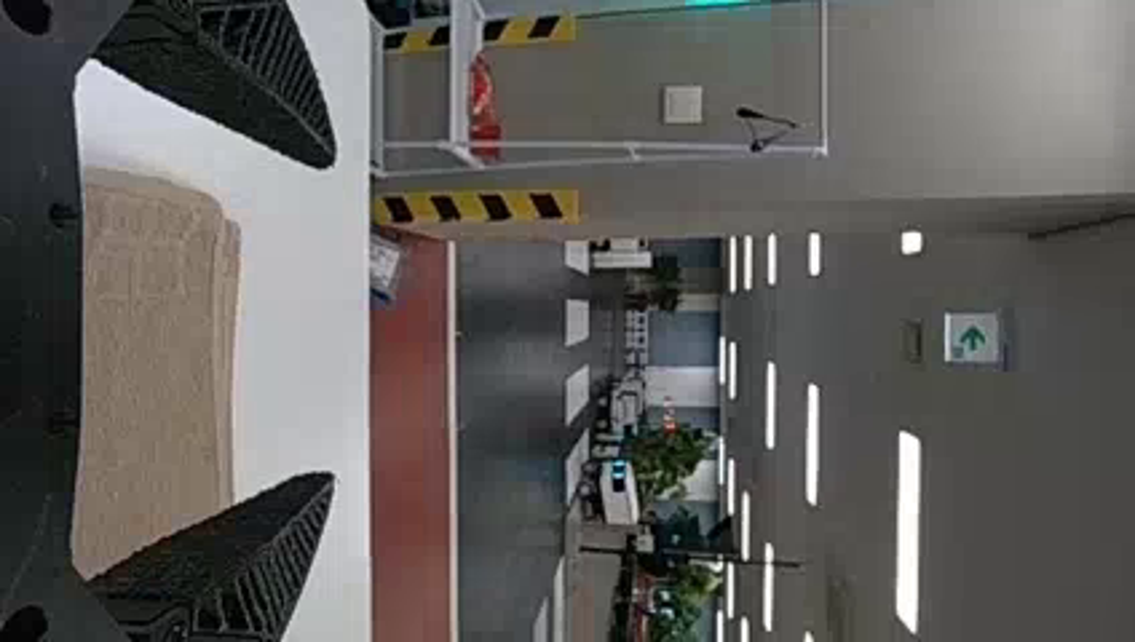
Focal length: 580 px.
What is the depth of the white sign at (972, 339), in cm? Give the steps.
True span ~ 22.9 cm
Opposite edges: (946, 339), (999, 339)
Apparent span = 999 - 946 = 53 px
Depth = focal length * true span / apparent span = 580 * 22.9 / 53 = 250.6 cm
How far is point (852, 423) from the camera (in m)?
4.868
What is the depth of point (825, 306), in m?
5.762
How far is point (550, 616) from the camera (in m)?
5.690
